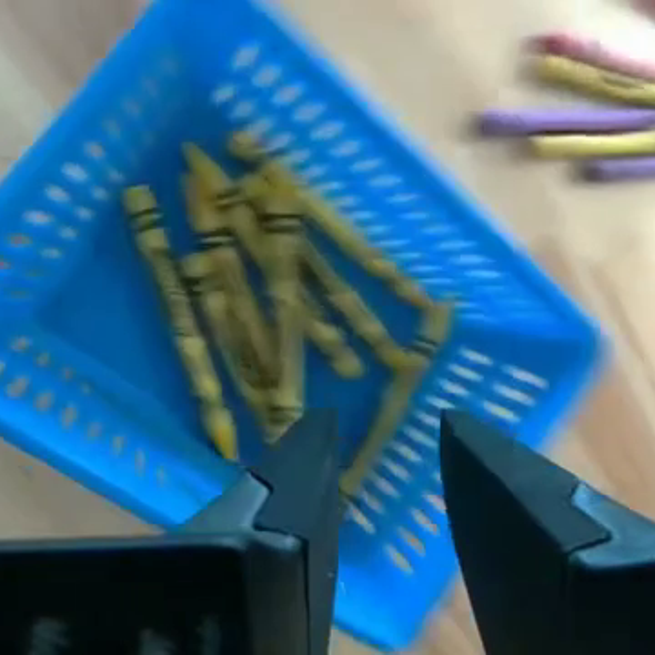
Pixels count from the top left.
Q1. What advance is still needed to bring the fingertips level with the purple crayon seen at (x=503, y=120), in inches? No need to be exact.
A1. For the fingertips to be even with the purple crayon seen at (x=503, y=120), the arm must advance 5 inches.

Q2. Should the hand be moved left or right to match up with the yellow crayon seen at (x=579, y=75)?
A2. In the photo, the yellow crayon seen at (x=579, y=75) is found to the right of the gripper.

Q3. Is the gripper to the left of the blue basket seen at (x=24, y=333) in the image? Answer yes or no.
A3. no

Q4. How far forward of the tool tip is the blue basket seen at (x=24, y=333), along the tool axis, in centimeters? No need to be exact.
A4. The gripper's remaining advance to be level with the blue basket seen at (x=24, y=333) is 6 centimeters.

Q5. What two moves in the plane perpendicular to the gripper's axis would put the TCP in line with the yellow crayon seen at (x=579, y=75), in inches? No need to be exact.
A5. In the end effector's frame, pointing the fingers straight at the yellow crayon seen at (x=579, y=75) calls for a shift of 3 inches right and 3 inches up.

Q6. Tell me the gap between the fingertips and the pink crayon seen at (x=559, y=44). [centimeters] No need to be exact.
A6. Measured from the fingertips, the pink crayon seen at (x=559, y=44) is 18 centimeters away.

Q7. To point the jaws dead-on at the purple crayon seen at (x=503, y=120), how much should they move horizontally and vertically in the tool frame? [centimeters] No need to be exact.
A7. To center the purple crayon seen at (x=503, y=120) on the tool axis, the gripper moves 5 centimeters right and 5 centimeters up.

